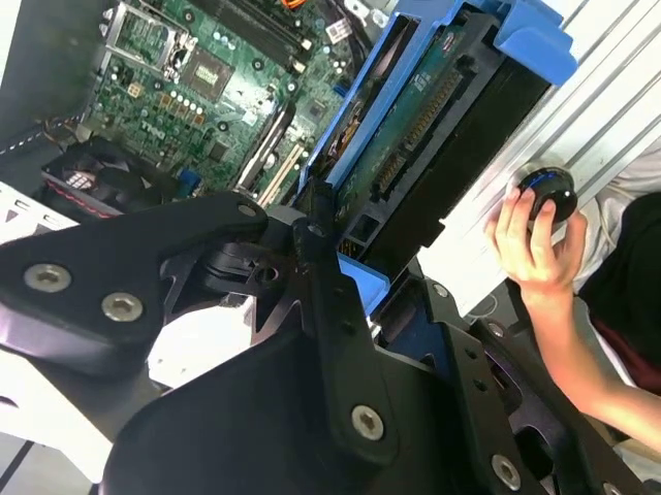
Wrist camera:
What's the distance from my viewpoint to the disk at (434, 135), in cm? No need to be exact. The camera is 11 centimeters from the disk at (434, 135).
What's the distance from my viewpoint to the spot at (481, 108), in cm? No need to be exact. The camera is 10 centimeters from the spot at (481, 108).
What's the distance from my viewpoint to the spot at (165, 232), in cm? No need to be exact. The camera is 9 centimeters from the spot at (165, 232).
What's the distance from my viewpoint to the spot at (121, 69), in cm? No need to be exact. The camera is 40 centimeters from the spot at (121, 69).
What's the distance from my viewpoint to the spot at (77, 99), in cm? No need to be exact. The camera is 41 centimeters from the spot at (77, 99).
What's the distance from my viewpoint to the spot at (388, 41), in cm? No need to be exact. The camera is 16 centimeters from the spot at (388, 41).
